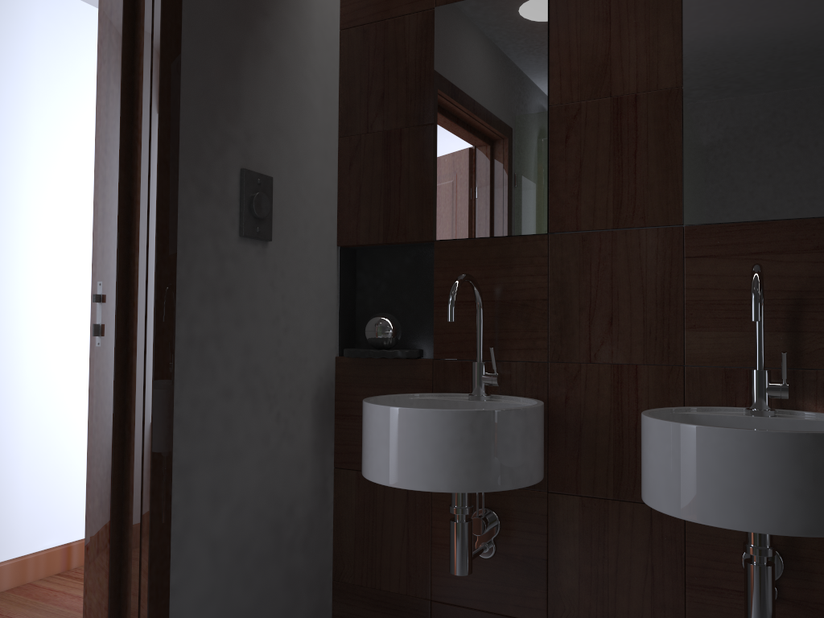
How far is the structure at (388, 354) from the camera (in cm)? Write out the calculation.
Opposite edges: (343, 353), (423, 354)
True size ≈ 22.1 cm
Size in pixels = √((423 − 343)² + (354 − 353)²) = 80 px
Focal length ≈ 710 px
Depth = focal length × true size / size in pixels = 710 × 22.1 / 80 = 196.1 cm
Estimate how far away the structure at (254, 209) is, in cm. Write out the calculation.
Opposite edges: (257, 172), (255, 238)
True size ≈ 16.3 cm
Size in pixels = √((257 − 255)² + (238 − 172)²) = 66 px
Depth = focal length × true size / size in pixels = 710 × 16.3 / 66 = 175.3 cm
